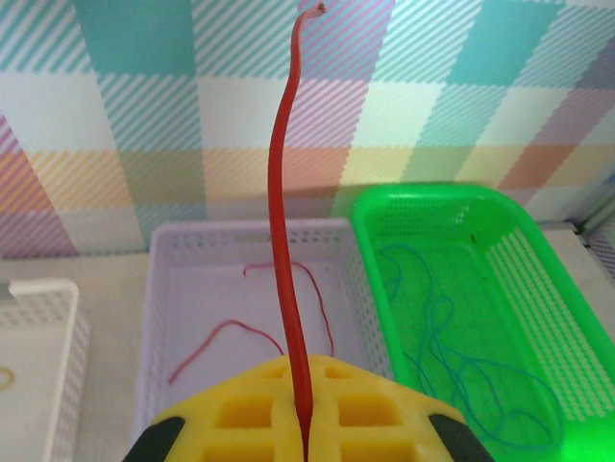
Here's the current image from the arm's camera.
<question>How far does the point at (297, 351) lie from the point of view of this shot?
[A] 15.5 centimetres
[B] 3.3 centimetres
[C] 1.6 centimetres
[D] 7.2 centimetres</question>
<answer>[D]</answer>
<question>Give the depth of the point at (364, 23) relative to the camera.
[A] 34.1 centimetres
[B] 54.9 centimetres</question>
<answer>[A]</answer>
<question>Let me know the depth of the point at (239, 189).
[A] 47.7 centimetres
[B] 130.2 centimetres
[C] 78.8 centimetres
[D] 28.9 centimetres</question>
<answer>[A]</answer>
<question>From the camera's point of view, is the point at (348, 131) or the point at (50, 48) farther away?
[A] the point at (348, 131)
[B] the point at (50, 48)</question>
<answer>[A]</answer>
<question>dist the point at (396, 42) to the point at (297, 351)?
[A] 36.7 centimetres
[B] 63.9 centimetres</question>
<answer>[A]</answer>
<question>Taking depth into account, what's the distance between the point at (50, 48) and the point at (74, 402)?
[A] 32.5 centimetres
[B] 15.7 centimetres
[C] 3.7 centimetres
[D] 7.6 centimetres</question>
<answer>[A]</answer>
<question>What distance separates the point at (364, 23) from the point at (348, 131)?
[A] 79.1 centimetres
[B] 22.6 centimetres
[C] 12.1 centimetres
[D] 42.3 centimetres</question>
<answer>[C]</answer>
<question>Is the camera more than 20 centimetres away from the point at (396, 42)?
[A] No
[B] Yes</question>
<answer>[B]</answer>
